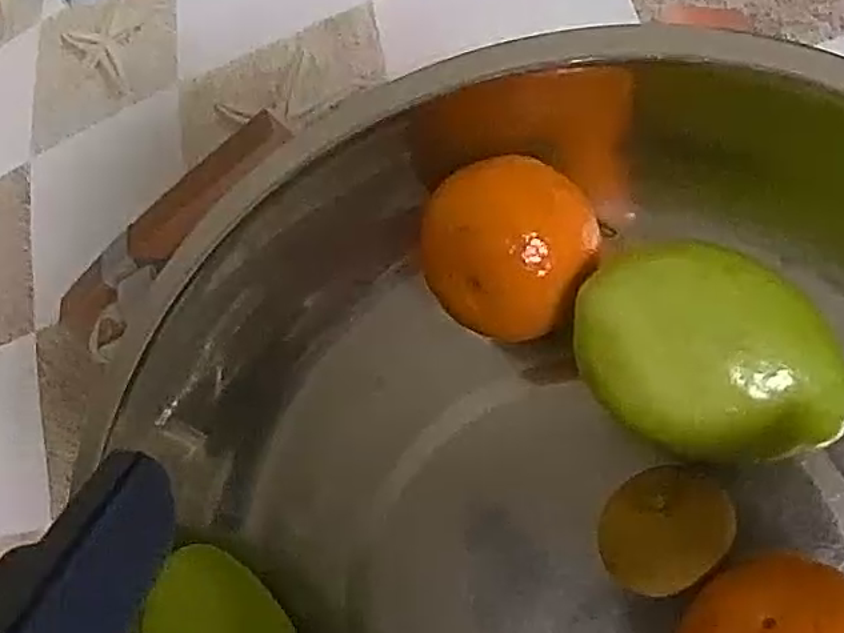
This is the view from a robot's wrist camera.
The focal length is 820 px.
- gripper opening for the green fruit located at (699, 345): 4.8 cm.
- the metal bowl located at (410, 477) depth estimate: 17.6 cm.
